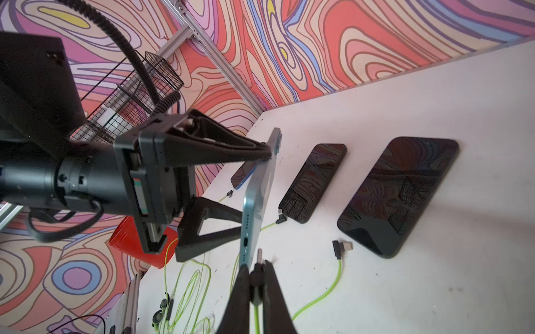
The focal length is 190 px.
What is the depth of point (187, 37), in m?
0.648
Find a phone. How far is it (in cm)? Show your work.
Position in the image: (385, 208)
Opposite edges: (362, 244), (430, 138)
Size in the image = sqrt((430 - 362)**2 + (244 - 138)**2) = 126 px
Real size ~ 15.1 cm
Distance from the camera = focal length * real size / size in the image = 190 * 15.1 / 126 = 22.8 cm
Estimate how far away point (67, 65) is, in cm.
13.7
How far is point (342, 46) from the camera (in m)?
0.417
